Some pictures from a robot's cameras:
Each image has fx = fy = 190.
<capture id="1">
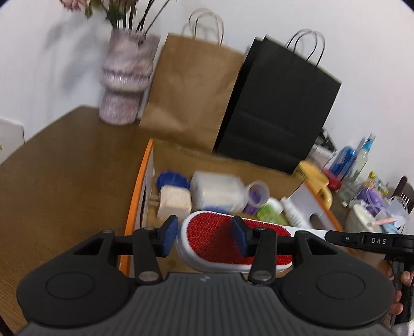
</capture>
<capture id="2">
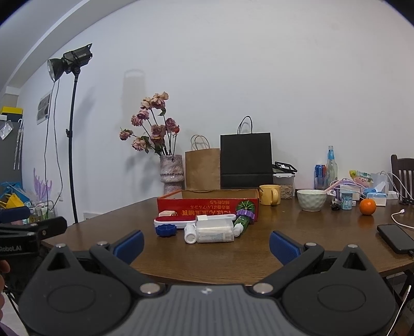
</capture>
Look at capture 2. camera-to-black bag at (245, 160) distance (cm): 91
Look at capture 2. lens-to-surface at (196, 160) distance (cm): 104
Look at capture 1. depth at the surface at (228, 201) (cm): 30
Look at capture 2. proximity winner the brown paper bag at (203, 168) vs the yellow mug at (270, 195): yellow mug
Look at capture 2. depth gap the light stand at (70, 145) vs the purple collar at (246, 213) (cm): 41
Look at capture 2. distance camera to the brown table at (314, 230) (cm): 43
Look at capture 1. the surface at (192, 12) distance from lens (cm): 38
